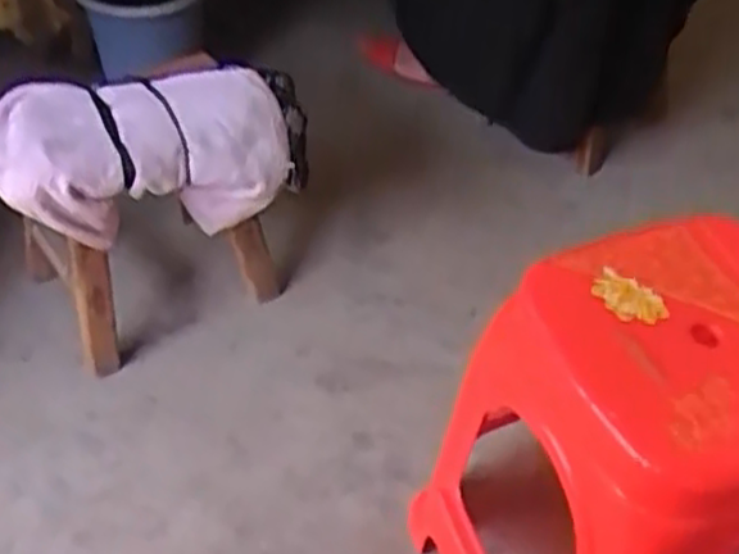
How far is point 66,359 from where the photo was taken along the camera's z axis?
57.65 inches

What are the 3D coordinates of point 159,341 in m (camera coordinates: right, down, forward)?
(-0.336, 0.104, 1.506)

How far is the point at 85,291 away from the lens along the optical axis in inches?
53.48

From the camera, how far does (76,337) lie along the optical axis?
57.17 inches

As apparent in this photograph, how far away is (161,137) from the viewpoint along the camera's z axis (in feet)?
4.20

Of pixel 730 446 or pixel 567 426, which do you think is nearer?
pixel 730 446

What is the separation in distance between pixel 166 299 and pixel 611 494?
2.912ft

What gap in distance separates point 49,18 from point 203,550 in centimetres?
133.3

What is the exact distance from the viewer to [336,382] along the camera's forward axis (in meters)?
1.36

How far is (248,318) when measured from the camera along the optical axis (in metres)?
1.46

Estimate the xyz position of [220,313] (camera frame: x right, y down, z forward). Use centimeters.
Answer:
(-23.6, 5.8, 148.9)

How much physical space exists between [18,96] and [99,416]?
0.47 metres

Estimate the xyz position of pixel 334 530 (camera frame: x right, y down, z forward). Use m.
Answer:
(-0.046, 0.334, 1.241)

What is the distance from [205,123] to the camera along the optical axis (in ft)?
4.37

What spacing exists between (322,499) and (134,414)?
30.9 cm

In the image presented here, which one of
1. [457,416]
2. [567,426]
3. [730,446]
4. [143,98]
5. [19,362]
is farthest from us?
[19,362]

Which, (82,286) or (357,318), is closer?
(82,286)

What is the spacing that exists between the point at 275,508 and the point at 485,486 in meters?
0.28

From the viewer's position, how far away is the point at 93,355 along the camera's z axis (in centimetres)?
142.6

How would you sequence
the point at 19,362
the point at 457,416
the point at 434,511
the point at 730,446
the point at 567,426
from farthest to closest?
the point at 19,362
the point at 434,511
the point at 457,416
the point at 567,426
the point at 730,446

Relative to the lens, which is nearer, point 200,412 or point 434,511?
point 434,511

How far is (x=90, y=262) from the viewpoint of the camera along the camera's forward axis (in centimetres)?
131.5

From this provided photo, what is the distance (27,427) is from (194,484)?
33.3cm
